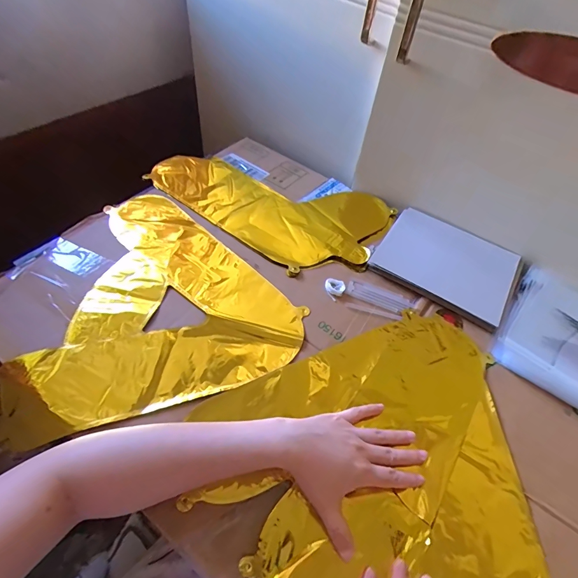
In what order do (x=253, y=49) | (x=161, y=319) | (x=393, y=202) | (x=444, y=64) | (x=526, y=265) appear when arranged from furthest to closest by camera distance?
(x=253, y=49) → (x=393, y=202) → (x=526, y=265) → (x=444, y=64) → (x=161, y=319)

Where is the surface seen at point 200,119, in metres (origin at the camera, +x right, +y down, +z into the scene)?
(-0.239, -0.459, 0.991)

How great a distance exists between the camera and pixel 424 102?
55.8 cm

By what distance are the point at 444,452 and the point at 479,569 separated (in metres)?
0.10

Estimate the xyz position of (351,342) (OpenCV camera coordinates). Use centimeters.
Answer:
(8.2, 7.0, 48.0)

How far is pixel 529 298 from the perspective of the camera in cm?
54.1

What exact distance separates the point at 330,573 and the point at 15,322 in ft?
1.61

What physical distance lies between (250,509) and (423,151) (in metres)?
0.57

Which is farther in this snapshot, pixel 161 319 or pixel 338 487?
pixel 161 319

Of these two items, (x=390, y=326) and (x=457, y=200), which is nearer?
(x=390, y=326)

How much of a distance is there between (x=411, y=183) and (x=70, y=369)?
1.904 ft

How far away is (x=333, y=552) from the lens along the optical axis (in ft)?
1.12

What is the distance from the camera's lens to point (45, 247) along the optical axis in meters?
0.55

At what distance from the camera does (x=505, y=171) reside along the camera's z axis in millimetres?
591

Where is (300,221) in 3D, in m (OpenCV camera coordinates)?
(0.019, -0.113, 0.616)

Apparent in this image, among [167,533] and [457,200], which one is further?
[457,200]

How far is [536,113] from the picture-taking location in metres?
0.55

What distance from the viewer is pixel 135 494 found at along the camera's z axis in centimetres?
32.0

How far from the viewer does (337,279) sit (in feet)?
1.77

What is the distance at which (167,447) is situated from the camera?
1.086ft

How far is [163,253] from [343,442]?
1.199 ft

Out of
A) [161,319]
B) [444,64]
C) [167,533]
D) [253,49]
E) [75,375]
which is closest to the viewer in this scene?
[167,533]

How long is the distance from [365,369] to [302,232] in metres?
0.25
